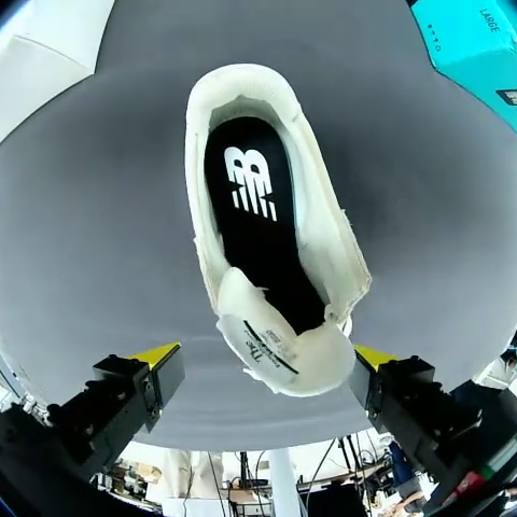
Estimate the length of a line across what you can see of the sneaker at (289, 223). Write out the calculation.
True span ≈ 8.0 cm
Edge pixels: (198, 254), (339, 207)
Apparent span = sqrt((339 - 198)^2 + (254 - 207)^2) = 149 px
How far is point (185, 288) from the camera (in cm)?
21.9
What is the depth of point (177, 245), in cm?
20.2
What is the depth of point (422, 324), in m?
0.272
